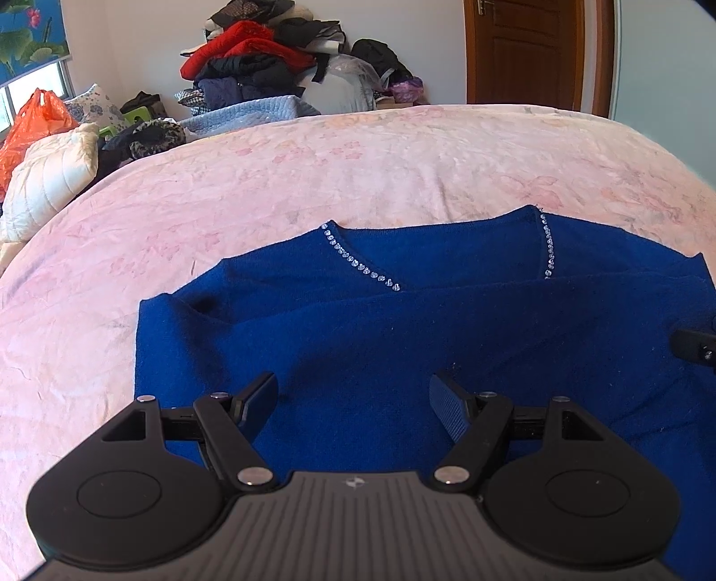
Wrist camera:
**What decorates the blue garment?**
It has two lines of small, shiny, gem-like studs.

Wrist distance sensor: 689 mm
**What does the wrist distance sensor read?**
689 mm

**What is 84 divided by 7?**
12

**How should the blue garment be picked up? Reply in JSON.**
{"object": "blue garment", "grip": "gentle pinch on a fabric fold", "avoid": "pulling on the shiny trim"}

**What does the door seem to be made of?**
The door looks like it's made of brown wood.

**How far off is the blue sweater @ (402, 322) from the pink bedspread @ (402, 161), in metres? A rough figure will do.**
0.26 m.

